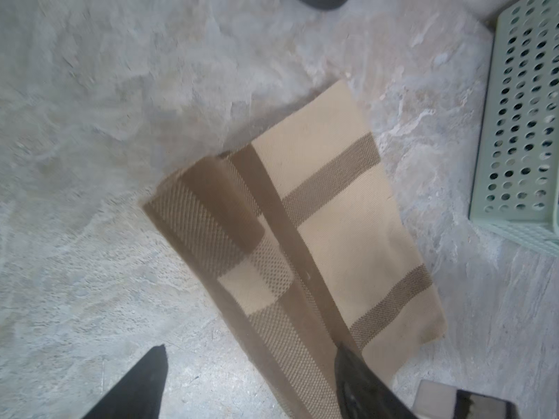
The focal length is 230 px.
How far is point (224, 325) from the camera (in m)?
0.201
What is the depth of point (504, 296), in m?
0.363
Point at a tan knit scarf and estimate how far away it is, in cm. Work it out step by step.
Location: (278, 219)
Opposite edges: (245, 146), (364, 360)
Apparent size = sqrt((364 - 245)**2 + (360 - 146)**2) = 245 px
Real size ~ 24.7 cm
Distance from the camera = focal length * real size / apparent size = 230 * 24.7 / 245 = 23.2 cm
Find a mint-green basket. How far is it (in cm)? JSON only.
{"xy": [516, 208], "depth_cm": 29.0}
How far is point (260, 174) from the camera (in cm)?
21.1
